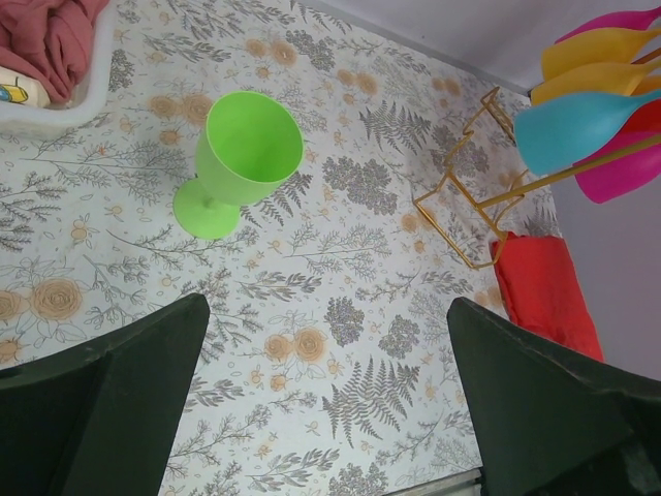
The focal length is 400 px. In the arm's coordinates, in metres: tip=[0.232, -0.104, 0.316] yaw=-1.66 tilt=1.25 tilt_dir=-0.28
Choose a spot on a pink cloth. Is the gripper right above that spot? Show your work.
Pink cloth: pixel (46, 35)
Going straight down, the gripper lands at: (174, 355)
Gap right in the image ≈ -0.146 m
Gap up in the image ≈ 0.237 m
Image right, in the arm's axes = (cos(yaw), sin(yaw)) = (cos(-1.66), sin(-1.66)) = (-0.089, -0.996)
Image up, in the arm's axes = (-sin(yaw), cos(yaw)) = (0.996, -0.089)
Move = gap right × image right + gap up × image up = -0.146 × (-0.089, -0.996) + 0.237 × (0.996, -0.089) = (0.249, 0.124) m
Goal = tip + move = (0.232, -0.104) + (0.249, 0.124) = (0.481, 0.020) m
Length of the move = √(0.249² + 0.124²) = 0.278 m
Lined up (within 0.02 m)? 0.278 ≥ 0.02, so no
